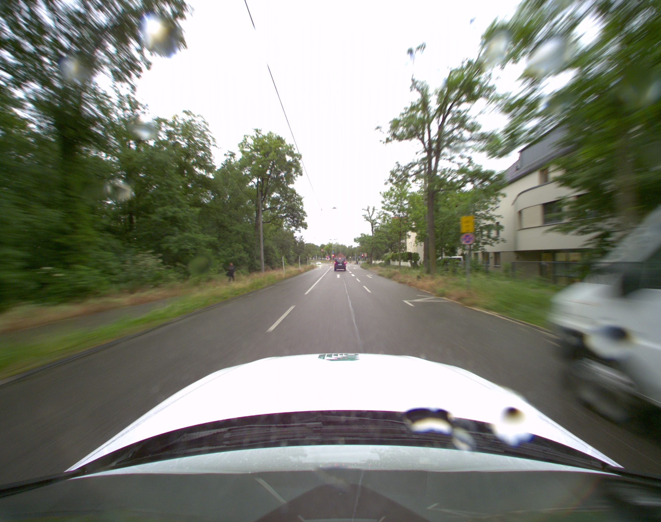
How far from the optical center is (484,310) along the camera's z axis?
7595mm

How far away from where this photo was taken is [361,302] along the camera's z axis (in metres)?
9.21

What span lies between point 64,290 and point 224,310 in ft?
24.5

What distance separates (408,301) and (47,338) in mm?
9586

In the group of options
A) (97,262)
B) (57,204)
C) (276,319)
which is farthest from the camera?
(97,262)

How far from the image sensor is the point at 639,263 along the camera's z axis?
211cm

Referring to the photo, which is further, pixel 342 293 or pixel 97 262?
pixel 97 262

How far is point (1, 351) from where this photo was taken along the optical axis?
4250 millimetres

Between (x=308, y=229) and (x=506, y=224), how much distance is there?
24.9 m

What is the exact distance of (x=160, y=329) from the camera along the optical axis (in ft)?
20.7

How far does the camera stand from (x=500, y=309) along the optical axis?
7.13 metres

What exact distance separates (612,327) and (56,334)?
8783 millimetres

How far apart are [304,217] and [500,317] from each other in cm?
3197

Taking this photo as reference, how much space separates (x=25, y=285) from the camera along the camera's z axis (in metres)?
8.68

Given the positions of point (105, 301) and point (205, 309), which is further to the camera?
point (105, 301)

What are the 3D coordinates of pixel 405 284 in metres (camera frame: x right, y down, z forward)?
(4.57, 1.58, 16.08)

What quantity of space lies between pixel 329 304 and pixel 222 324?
11.9ft

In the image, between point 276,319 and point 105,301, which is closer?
point 276,319

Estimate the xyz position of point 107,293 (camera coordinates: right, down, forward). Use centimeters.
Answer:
(-1023, 152, 1111)

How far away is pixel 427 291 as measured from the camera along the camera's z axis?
40.1ft

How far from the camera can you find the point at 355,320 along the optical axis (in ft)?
21.2

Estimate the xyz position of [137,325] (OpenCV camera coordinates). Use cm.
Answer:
(-522, 171, 653)

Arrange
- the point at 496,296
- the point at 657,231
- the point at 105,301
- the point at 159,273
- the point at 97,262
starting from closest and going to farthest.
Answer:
the point at 657,231, the point at 496,296, the point at 105,301, the point at 97,262, the point at 159,273
